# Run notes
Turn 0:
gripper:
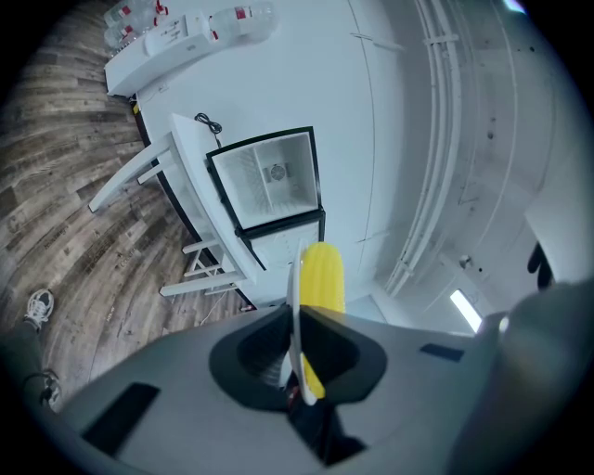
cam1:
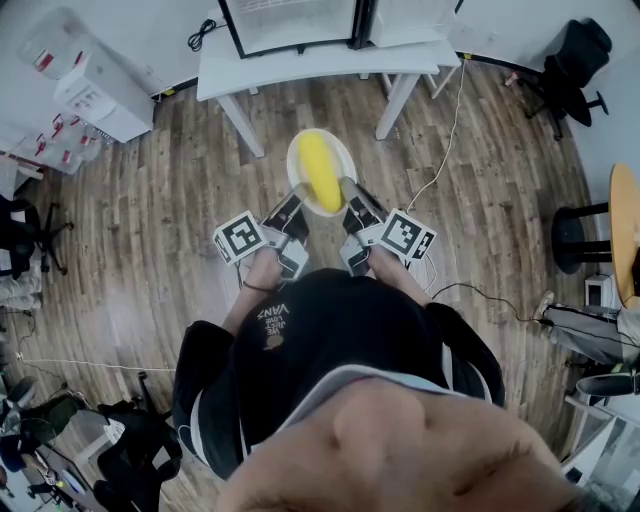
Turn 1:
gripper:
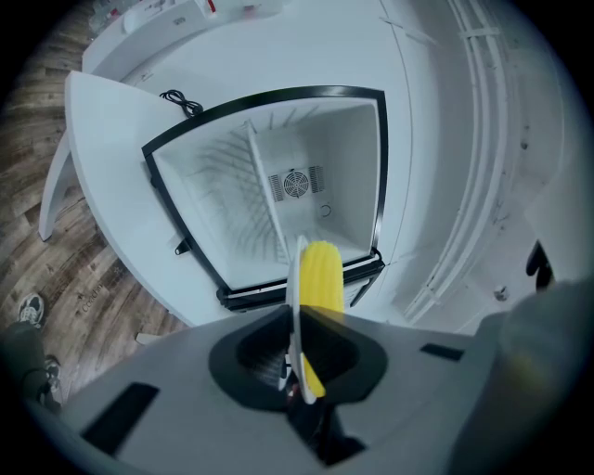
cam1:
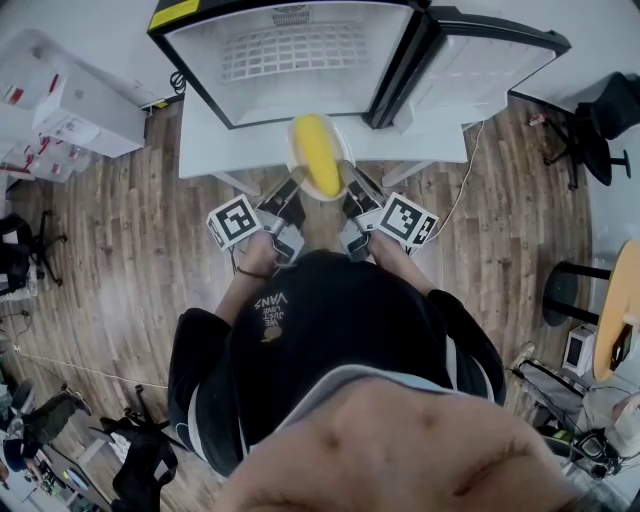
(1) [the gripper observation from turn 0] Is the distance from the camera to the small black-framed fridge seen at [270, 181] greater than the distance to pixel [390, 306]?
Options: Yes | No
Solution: No
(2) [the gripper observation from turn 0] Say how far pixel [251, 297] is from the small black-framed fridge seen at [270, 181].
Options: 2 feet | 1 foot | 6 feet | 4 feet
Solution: 6 feet
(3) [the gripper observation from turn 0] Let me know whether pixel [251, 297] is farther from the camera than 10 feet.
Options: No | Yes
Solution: No
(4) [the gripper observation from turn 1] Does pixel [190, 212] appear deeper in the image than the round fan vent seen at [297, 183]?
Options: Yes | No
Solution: No
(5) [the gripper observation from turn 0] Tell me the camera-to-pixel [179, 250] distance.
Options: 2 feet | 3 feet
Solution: 3 feet
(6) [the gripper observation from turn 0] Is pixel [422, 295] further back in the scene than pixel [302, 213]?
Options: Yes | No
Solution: Yes
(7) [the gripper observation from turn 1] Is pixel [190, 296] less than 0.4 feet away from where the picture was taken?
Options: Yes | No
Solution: No
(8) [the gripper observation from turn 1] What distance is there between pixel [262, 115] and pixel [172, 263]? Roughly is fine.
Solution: 1 foot.
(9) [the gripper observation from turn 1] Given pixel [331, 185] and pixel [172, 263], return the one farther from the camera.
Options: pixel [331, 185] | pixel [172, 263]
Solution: pixel [331, 185]
